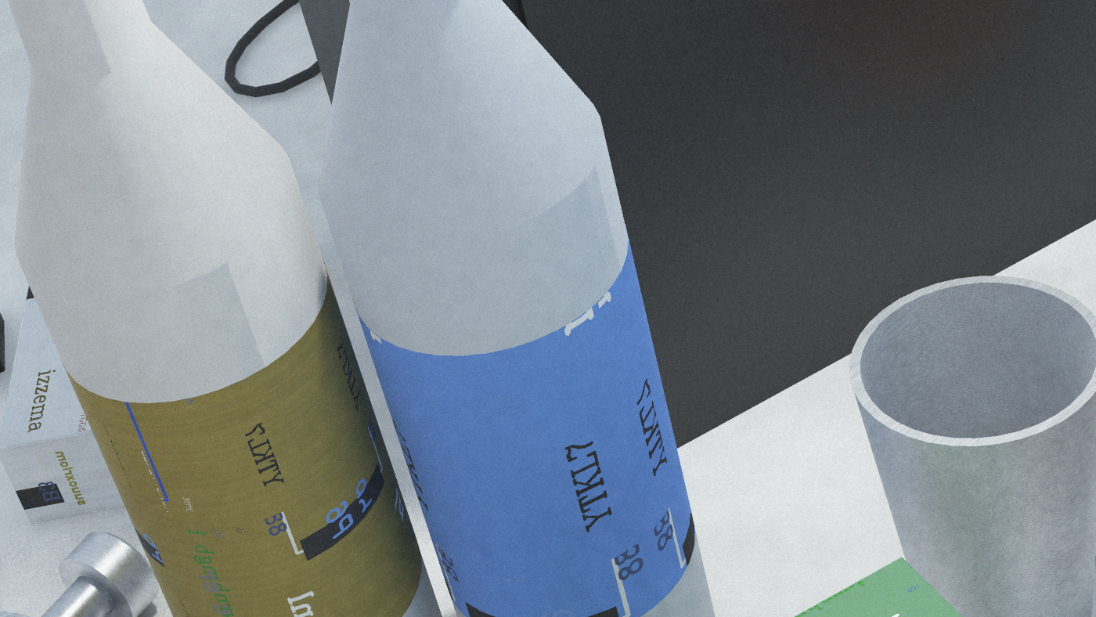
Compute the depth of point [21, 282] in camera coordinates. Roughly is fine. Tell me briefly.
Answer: Its depth is about 94 centimeters.
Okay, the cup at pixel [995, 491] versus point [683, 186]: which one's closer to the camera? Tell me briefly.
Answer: The cup at pixel [995, 491] is closer to the camera.
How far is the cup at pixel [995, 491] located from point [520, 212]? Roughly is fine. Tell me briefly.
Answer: 15 centimeters
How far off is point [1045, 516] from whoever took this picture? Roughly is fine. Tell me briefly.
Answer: I'd estimate 64 centimeters.
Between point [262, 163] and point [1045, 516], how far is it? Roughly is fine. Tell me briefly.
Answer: Estimated: 23 centimeters.
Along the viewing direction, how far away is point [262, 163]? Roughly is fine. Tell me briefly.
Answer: Close to 62 centimeters.
